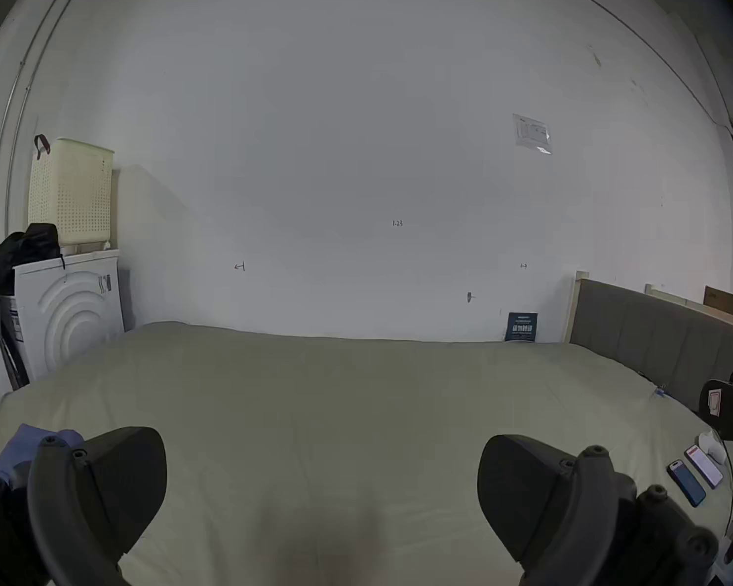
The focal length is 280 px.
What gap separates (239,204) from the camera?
102.9cm

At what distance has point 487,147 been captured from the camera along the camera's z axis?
106.5 cm

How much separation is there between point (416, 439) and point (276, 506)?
298 millimetres

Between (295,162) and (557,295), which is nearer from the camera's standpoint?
(295,162)

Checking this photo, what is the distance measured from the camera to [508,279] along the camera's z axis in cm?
117.2

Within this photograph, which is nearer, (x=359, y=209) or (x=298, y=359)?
(x=298, y=359)

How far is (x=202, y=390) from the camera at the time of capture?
0.57m

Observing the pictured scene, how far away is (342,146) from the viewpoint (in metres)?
1.02

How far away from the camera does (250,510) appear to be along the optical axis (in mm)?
288

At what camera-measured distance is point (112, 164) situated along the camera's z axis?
852mm

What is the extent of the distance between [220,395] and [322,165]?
2.938ft

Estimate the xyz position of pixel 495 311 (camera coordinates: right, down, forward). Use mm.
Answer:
(584, 81, 1191)

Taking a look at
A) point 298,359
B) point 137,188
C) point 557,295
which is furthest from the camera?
point 557,295

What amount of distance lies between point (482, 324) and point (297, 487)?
105.9 centimetres

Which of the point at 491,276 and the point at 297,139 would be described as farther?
the point at 491,276

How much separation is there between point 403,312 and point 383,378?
1.418 ft

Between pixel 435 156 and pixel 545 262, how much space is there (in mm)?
703

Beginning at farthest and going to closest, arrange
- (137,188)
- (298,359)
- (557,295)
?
(557,295), (137,188), (298,359)

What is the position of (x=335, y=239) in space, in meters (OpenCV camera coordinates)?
(-0.117, -0.211, 1.084)

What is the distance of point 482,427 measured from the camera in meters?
0.54

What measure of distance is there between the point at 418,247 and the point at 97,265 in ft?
4.39

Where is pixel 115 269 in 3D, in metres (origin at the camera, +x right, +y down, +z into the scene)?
(-1.098, -0.118, 0.894)

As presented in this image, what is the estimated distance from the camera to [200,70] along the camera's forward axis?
0.88 m
